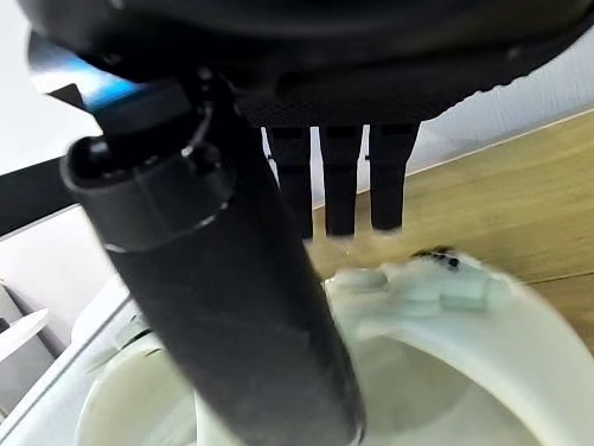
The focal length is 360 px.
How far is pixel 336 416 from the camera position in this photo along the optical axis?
0.08 m

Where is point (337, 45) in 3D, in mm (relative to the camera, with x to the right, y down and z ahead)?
(5, -24, 48)

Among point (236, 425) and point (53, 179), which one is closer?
point (236, 425)

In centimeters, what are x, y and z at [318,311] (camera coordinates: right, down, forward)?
(0.4, 1.6, 6.6)

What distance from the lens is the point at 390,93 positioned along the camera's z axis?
2.35 inches

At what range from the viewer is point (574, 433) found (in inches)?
3.85

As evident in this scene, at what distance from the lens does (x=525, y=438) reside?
0.362 feet

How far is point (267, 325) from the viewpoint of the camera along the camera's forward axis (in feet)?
0.20

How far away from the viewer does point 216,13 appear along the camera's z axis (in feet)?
0.14

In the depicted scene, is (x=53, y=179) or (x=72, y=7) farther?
(x=53, y=179)

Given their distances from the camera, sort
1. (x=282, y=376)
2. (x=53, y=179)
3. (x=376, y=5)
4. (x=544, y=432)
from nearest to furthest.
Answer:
(x=376, y=5) → (x=282, y=376) → (x=544, y=432) → (x=53, y=179)

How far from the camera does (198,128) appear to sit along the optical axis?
53 mm

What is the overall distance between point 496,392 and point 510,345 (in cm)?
1.5

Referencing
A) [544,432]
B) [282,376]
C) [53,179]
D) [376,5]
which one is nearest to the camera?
[376,5]

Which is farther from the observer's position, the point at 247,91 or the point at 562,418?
the point at 562,418

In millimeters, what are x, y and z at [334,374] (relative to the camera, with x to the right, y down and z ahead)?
(8, 30, 72)

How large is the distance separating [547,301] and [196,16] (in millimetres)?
201

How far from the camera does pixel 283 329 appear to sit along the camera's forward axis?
0.06 metres

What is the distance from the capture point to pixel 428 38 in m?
0.05

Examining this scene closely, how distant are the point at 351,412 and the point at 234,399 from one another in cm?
2.8
